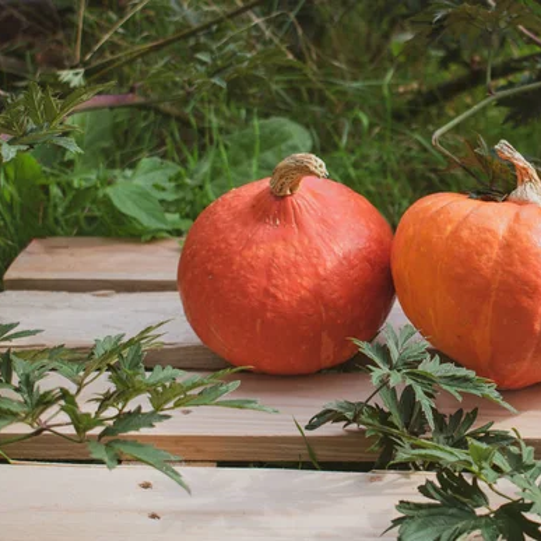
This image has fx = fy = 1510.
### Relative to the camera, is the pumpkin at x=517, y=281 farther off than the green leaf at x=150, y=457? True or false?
true

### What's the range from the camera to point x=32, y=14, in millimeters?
The camera sees point x=32, y=14 at a depth of 1709 millimeters.

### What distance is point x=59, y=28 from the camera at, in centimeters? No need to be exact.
Looking through the camera, point x=59, y=28 is about 169 centimeters away.

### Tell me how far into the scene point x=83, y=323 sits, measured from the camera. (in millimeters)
Along the camera's viewing axis, point x=83, y=323 is 1225 millimeters out.

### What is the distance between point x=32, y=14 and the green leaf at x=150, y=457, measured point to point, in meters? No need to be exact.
The straight-line distance between point x=32, y=14 and the green leaf at x=150, y=457 is 0.97 meters.

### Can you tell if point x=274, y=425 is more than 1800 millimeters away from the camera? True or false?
false

